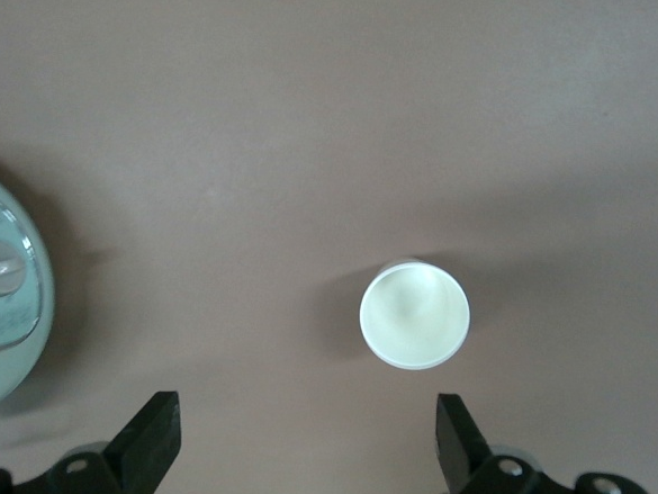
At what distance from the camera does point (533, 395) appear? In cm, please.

39.4 centimeters

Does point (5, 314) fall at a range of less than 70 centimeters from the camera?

Yes

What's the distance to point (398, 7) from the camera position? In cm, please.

35.8 centimeters

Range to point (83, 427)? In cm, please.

42.6 centimeters

